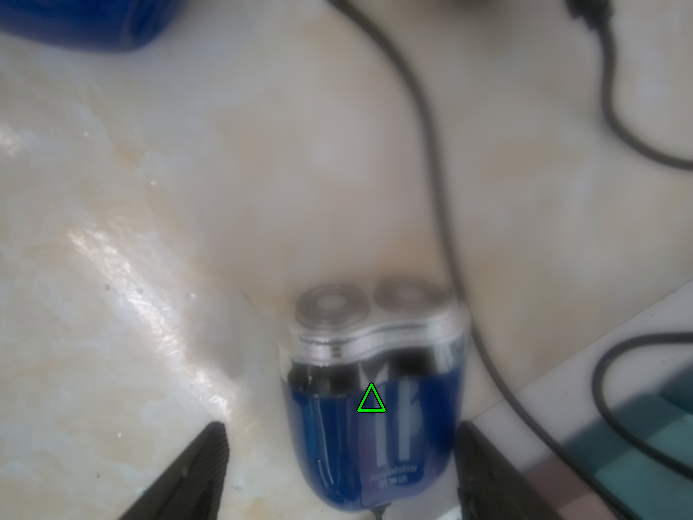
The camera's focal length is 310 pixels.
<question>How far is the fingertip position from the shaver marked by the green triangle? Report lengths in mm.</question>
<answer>That's about 25 millimetres.</answer>
